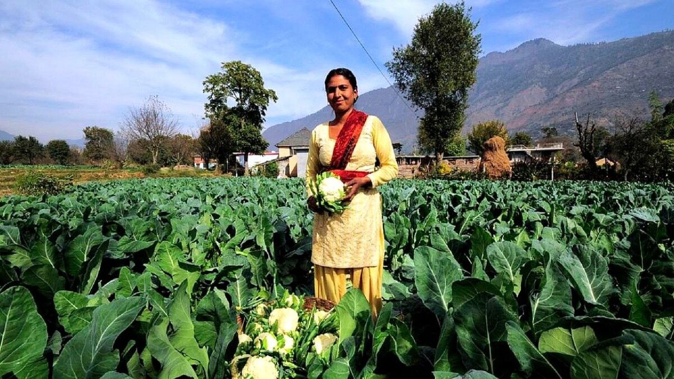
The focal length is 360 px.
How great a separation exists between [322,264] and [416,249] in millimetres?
1534

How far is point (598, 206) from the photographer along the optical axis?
4.78 meters

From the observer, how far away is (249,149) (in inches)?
2034

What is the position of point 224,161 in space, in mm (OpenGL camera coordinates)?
(-17304, 4337, -55938)

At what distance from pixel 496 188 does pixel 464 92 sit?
29.1 meters

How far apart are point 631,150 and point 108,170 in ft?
164

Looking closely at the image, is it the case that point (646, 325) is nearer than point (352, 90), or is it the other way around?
point (646, 325)

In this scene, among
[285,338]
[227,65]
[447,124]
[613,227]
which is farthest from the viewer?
[227,65]

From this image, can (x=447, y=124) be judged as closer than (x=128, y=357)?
No

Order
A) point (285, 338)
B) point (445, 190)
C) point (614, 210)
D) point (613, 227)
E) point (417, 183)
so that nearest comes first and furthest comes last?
1. point (285, 338)
2. point (613, 227)
3. point (614, 210)
4. point (445, 190)
5. point (417, 183)

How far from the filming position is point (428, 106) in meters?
36.3

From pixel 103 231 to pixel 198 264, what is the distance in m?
1.39

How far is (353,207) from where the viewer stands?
2.62 m

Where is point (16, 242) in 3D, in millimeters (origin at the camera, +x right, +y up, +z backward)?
(-2131, -354, -2404)

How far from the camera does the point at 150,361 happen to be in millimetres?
1021

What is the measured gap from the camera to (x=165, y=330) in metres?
1.06

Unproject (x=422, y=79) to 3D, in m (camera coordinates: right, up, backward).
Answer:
(8.31, 10.68, -35.16)

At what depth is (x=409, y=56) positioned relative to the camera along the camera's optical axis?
35594mm

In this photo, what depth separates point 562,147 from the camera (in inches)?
2913

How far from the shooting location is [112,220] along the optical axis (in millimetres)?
3389

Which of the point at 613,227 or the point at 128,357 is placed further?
the point at 613,227

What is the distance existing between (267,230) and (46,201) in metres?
4.94

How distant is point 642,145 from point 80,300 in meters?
28.2
